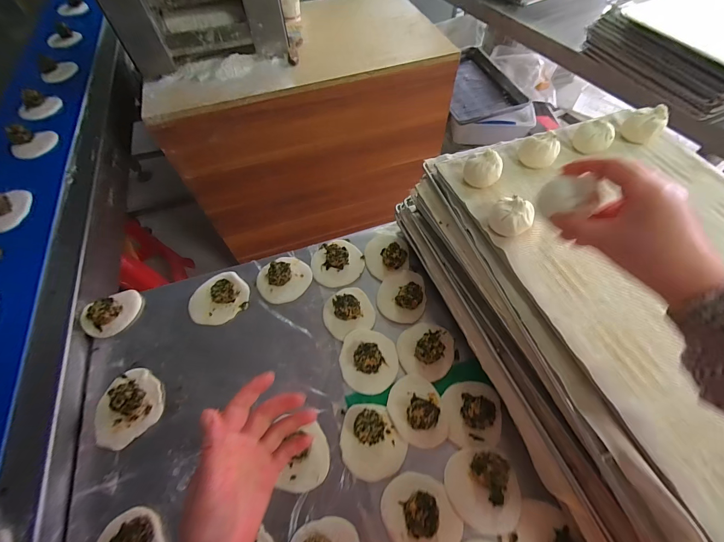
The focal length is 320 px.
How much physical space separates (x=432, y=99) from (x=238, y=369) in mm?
943

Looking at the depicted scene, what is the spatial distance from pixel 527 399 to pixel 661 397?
0.127 m

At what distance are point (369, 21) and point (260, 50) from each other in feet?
1.272

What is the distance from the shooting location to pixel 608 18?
2.800 feet

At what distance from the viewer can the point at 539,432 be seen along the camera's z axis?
38.6 centimetres

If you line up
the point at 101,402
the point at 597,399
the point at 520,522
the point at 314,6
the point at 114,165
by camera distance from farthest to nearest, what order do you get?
the point at 314,6 → the point at 114,165 → the point at 101,402 → the point at 520,522 → the point at 597,399

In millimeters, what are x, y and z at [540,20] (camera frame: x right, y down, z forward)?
(628, -882, 1115)

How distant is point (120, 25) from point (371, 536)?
3.796 ft

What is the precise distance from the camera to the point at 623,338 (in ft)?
1.155

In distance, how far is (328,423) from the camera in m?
0.454

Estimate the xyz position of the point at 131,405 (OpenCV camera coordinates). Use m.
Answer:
(-0.330, 0.192, 0.454)

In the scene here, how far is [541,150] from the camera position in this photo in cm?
46.9

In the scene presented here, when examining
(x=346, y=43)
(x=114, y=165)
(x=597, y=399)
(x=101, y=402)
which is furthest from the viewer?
(x=346, y=43)

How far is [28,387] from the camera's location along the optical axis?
1.492ft

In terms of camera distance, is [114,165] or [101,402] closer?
[101,402]

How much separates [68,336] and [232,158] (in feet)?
2.180

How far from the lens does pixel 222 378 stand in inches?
19.43

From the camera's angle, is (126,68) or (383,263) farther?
(126,68)

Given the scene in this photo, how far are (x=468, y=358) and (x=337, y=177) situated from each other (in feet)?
3.139

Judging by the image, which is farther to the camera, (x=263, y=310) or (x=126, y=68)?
(x=126, y=68)

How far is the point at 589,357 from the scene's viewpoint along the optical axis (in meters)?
0.344

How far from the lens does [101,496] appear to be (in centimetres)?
41.7

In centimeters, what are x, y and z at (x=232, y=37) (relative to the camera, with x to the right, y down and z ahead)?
(-34.6, -62.1, 84.4)
